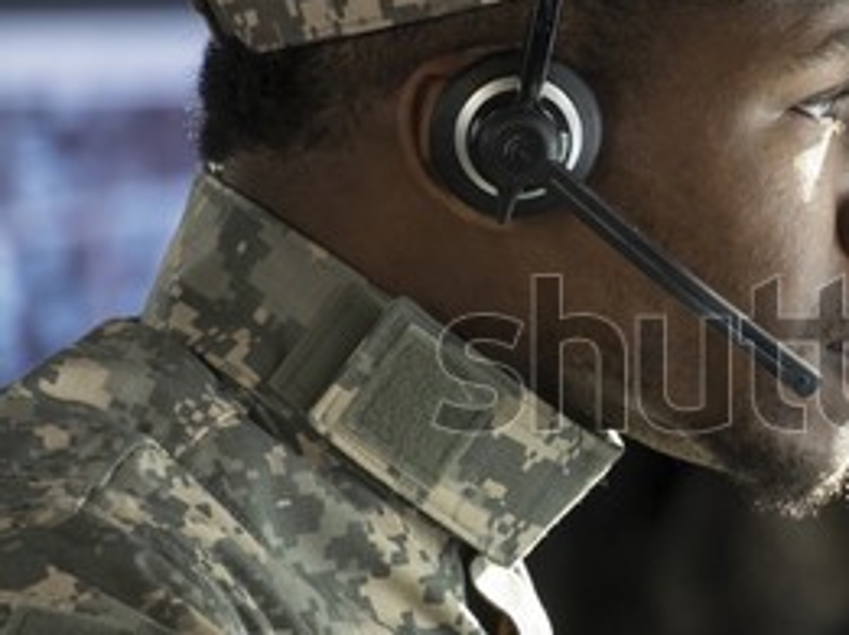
Q: Quick one: is the headset earpiece under 0.1 metres wide?
A: yes
Q: Quick one: is the uniform collar under 0.07 metres wide?
A: yes
Q: Quick one: is the black microphone at (661, 268) under 0.02 metres wide?
A: yes
Q: In this picture, how far from the camera is the headset earpiece (m)? Number only.
A: 1.65
